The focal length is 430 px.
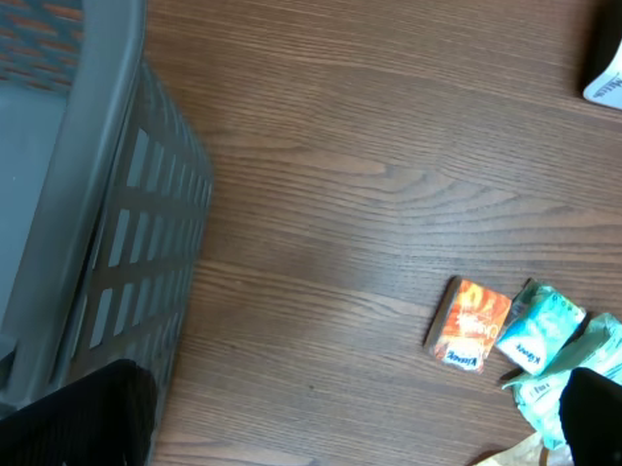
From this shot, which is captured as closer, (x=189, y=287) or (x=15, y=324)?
(x=15, y=324)

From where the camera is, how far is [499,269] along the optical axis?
0.394 metres

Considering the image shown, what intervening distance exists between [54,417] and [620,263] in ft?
1.524

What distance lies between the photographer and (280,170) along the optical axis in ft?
1.340

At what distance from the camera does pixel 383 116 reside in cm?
40.4

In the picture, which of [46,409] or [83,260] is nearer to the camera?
[46,409]

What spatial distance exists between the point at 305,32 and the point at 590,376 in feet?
1.316

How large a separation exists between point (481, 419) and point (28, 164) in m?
0.469

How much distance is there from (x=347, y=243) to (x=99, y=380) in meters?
0.328

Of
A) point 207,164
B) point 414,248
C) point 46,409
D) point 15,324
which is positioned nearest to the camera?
point 46,409

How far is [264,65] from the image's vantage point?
412mm

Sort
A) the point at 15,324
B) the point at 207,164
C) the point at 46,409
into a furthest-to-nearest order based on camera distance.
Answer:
the point at 207,164
the point at 15,324
the point at 46,409

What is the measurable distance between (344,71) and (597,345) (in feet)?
1.114

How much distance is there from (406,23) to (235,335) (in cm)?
33.9

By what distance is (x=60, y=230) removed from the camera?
122 mm

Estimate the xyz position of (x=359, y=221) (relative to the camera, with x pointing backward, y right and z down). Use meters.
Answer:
(-0.403, 0.047, -0.011)

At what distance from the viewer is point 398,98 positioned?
404 mm

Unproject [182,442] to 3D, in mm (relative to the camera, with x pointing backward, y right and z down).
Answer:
(-408, -118, 195)

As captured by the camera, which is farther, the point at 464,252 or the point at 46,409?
the point at 464,252

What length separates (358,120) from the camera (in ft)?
1.331

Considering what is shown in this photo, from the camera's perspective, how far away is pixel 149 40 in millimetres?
419

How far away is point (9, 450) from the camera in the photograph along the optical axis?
0.064 m

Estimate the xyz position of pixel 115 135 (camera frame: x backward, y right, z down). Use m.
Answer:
(-0.125, -0.054, -0.027)
